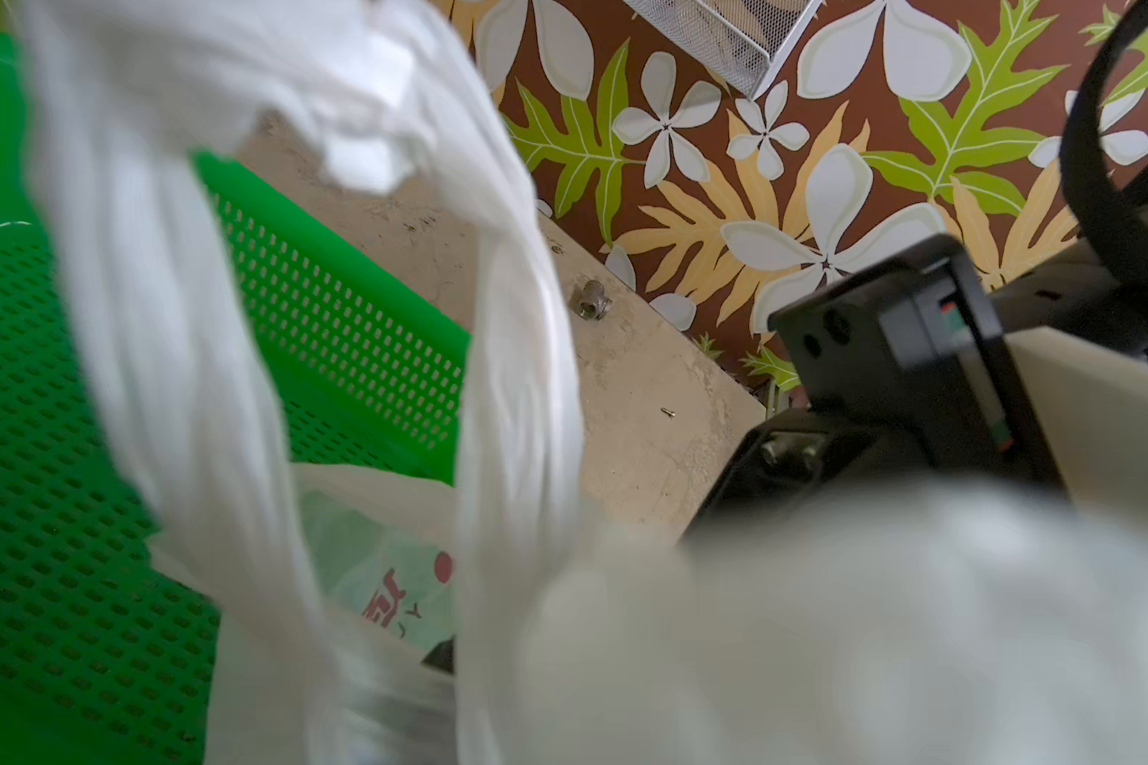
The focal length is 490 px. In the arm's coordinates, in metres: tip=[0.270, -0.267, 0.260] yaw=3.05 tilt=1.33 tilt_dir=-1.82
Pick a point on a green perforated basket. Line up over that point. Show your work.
Green perforated basket: pixel (87, 641)
Spot straight below the gripper: below the image
Offset right in the image ~ -0.145 m
Offset up in the image ~ 0.055 m
Image right, in the arm's axes = (cos(yaw), sin(yaw)) = (cos(3.05), sin(3.05)) = (-0.996, 0.091)
Image up, in the arm's axes = (-sin(yaw), cos(yaw)) = (-0.091, -0.996)
Move = offset right * image right + offset up * image up = -0.145 * (-0.996, 0.091) + 0.055 * (-0.091, -0.996) = (0.139, -0.068) m
Target = tip + move = (0.270, -0.267) + (0.139, -0.068) = (0.409, -0.335) m
Distance to move = sqrt(0.139**2 + (-0.068)**2) = 0.155 m
Lined up to begin with (within 0.02 m)? 0.155 >= 0.02, so no
